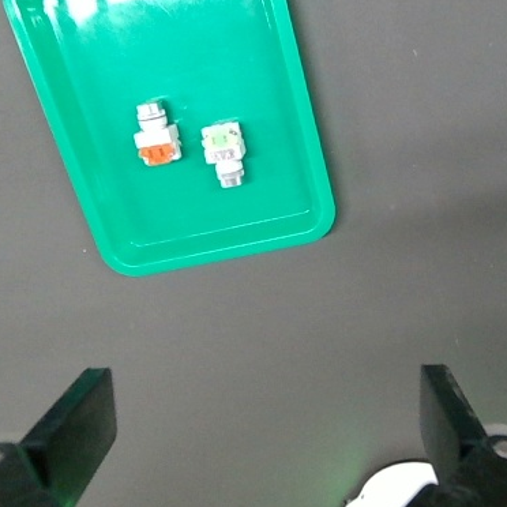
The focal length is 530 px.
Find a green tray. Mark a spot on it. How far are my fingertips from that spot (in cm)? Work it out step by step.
Where the fingertips would meet: pixel (269, 401), depth ≈ 16.4 cm
Green tray: pixel (166, 8), depth ≈ 52.0 cm
Forward = object depth − fingertip depth = 52.0 − 16.4 = 35.6 cm
Right of the fingertips ≈ -12.4 cm
Down from the fingertips ≈ -25.3 cm
Distance = √(forward² + right² + down²) = √(35.6² + (-12.4)² + (-25.3)²) = 45.4 cm
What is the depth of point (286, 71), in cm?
50.7
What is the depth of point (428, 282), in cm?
59.8
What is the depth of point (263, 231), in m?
0.576
